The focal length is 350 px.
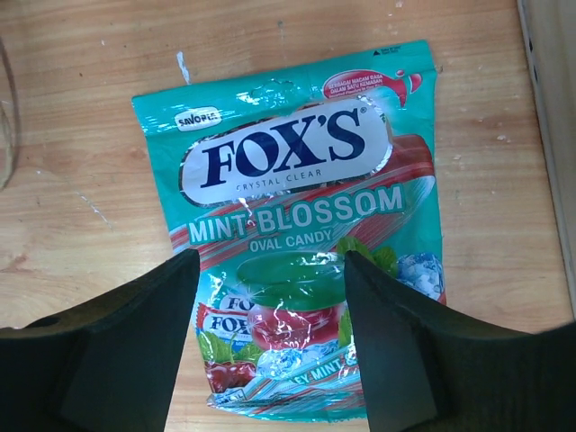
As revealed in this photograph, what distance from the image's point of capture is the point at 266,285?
15.8 centimetres

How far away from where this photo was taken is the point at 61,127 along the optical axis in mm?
187

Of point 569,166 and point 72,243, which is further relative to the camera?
point 72,243

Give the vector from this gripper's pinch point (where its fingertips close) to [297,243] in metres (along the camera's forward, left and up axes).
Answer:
(0.000, -0.012, 0.007)

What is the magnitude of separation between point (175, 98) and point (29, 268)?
14.3 cm

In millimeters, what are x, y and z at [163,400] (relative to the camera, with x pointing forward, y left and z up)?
(107, 38, -58)

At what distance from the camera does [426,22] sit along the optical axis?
14.6 cm

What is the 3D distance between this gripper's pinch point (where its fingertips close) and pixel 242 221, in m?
0.021

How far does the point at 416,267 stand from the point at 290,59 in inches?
4.20

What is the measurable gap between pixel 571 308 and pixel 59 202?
0.268 m

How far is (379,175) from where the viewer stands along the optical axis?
139 mm

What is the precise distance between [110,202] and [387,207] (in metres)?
0.146

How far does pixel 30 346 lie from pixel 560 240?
0.190m

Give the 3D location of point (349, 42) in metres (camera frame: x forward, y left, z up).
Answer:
(0.153, -0.028, 0.075)

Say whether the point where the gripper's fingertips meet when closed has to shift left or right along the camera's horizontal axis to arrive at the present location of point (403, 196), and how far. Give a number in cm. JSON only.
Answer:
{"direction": "right", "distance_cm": 5.4}

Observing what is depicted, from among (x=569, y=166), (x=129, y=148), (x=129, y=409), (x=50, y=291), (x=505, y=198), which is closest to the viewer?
(x=129, y=409)

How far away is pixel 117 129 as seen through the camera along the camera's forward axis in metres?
0.181

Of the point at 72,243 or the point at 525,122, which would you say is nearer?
the point at 525,122

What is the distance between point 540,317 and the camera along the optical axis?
16.3 cm

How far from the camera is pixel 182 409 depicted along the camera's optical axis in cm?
21.4

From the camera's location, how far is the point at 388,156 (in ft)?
0.455

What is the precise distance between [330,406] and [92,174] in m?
0.174

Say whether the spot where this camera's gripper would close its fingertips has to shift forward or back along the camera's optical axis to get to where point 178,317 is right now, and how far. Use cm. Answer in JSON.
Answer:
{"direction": "back", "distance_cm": 2.8}

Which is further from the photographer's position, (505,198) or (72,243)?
(72,243)

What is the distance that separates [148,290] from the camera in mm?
98

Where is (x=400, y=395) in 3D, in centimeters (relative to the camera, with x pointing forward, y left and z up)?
(7.9, -2.6, -4.1)

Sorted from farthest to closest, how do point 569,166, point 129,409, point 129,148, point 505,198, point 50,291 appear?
point 50,291 > point 129,148 > point 505,198 > point 569,166 > point 129,409
